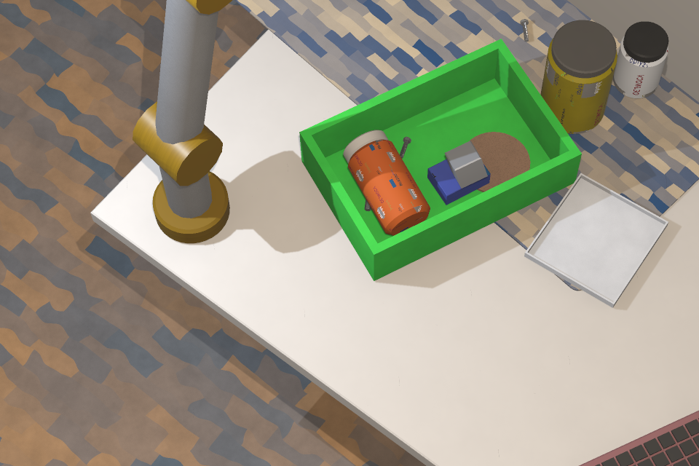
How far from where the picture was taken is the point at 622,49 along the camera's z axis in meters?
2.075

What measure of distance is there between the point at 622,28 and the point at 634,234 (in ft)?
2.318

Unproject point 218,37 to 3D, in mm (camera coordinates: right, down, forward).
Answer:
(-273, -407, 3305)

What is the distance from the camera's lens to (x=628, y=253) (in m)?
2.028

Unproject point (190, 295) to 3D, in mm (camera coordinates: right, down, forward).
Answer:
(-304, 120, 3033)

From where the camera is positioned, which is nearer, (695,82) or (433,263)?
(433,263)

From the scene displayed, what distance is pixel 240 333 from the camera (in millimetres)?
2996

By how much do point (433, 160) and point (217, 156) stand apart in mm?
321

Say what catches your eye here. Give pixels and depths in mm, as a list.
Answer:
- block (466, 164): 2003 mm

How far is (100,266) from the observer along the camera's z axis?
3.065 meters

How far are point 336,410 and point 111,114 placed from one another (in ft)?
2.583

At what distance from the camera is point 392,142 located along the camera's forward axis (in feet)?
6.715

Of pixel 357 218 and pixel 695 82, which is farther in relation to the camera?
pixel 695 82

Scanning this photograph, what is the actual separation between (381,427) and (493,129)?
44.1cm

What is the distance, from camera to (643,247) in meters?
2.032

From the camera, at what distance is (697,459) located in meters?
1.889

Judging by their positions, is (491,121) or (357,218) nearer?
(357,218)

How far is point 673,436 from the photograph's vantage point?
6.252 feet
